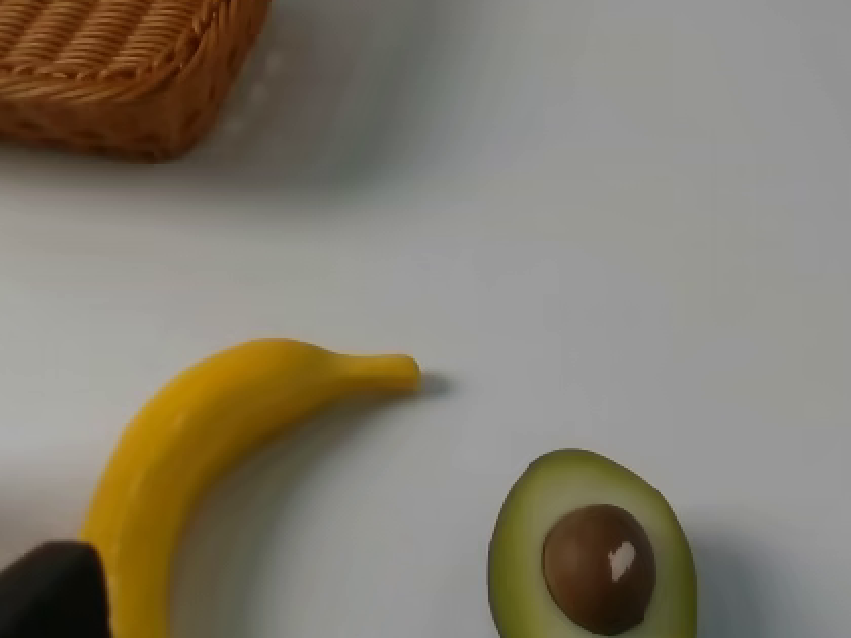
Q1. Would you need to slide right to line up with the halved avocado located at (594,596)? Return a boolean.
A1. true

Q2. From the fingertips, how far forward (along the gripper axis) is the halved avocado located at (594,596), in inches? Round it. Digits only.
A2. 8

